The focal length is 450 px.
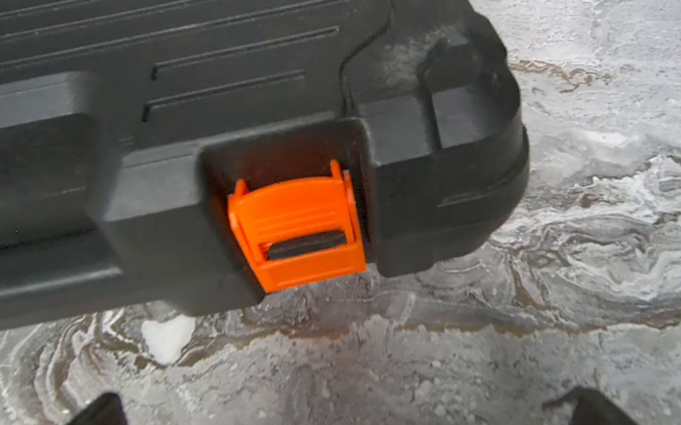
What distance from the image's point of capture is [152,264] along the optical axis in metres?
0.139

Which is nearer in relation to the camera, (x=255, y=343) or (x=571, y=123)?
(x=255, y=343)

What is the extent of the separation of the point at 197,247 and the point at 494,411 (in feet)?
0.341

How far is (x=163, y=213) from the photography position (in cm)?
12.6

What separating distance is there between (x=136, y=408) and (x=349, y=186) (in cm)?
10.5

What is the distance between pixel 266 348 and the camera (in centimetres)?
16.9

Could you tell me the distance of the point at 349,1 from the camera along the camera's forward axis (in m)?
0.149

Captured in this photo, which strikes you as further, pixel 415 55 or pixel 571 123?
pixel 571 123

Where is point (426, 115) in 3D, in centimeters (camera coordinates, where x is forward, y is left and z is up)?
(12.1, -2.4, 2.5)

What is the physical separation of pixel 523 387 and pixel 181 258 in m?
0.115

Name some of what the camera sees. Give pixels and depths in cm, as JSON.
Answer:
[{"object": "case", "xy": [78, 47], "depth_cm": 15.5}, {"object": "orange latch", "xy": [296, 231], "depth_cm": 13.8}]

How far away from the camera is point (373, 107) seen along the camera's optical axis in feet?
0.398

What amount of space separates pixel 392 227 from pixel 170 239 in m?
0.065

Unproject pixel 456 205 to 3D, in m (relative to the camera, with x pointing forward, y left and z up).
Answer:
(0.138, -0.036, 0.003)

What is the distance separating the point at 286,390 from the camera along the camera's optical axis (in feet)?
0.524

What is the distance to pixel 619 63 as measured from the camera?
8.86 inches

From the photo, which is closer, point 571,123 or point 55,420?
point 55,420

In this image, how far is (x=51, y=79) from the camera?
14.8cm
